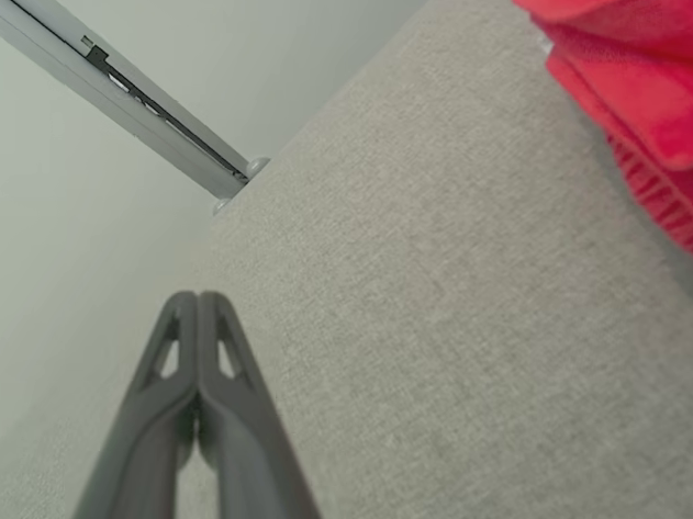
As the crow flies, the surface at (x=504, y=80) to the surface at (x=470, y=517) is 0.19 m.
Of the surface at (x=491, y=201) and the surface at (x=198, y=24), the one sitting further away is the surface at (x=198, y=24).
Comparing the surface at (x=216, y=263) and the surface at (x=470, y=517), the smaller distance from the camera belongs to the surface at (x=470, y=517).
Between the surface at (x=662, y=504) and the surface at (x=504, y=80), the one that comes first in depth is the surface at (x=662, y=504).
